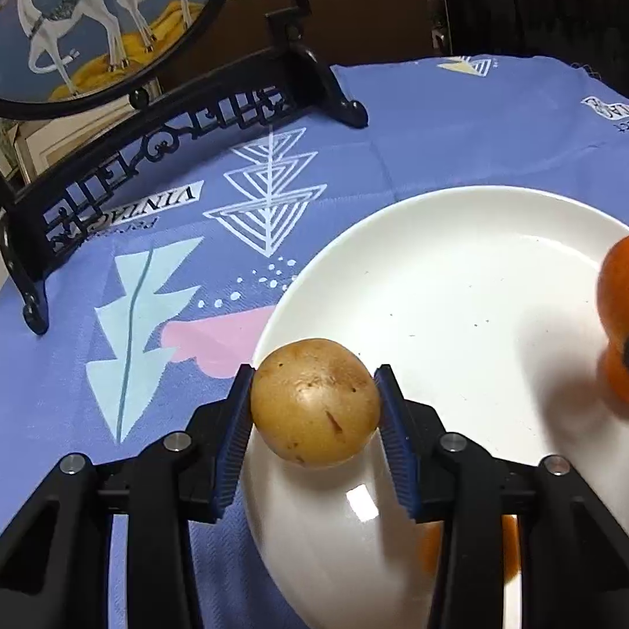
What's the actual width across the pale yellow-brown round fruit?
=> 37 millimetres
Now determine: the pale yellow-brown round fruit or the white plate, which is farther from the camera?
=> the white plate
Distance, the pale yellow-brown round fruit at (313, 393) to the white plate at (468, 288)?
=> 125 millimetres
